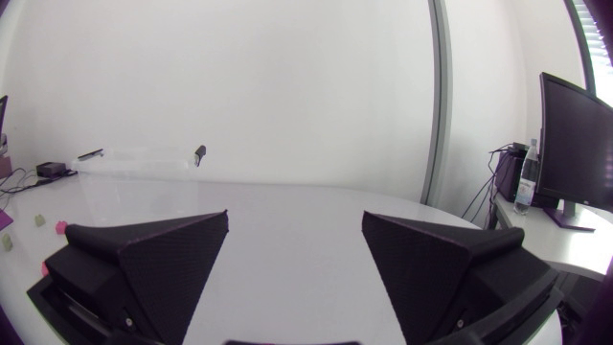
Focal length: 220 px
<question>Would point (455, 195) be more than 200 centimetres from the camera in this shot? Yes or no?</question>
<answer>no</answer>
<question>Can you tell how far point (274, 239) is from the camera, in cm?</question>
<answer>roughly 43.9 centimetres</answer>
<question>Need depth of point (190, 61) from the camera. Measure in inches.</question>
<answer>roughly 26.8 inches</answer>
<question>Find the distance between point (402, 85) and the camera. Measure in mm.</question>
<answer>roughly 795 millimetres</answer>
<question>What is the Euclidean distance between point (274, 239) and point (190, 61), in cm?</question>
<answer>roughly 68.6 centimetres</answer>
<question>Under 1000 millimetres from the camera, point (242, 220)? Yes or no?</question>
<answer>yes</answer>
